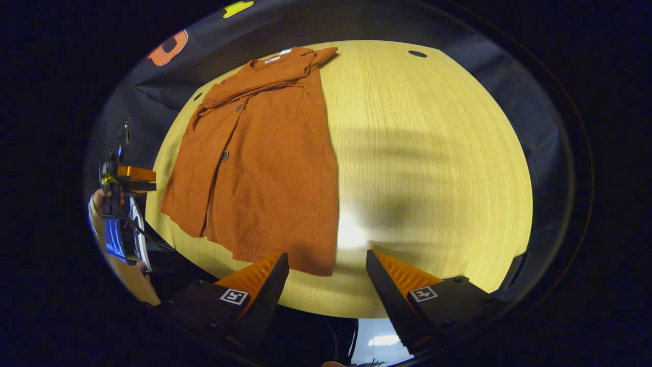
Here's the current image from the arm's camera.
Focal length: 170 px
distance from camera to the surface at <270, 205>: 19.8 centimeters
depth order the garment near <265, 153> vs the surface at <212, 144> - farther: the surface at <212, 144>
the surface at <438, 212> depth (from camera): 15.4 centimeters
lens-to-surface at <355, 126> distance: 21.1 centimeters
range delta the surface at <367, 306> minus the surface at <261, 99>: -12.7 centimeters
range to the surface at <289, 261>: 17.3 centimeters
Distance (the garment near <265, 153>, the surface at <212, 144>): 15.3 centimeters
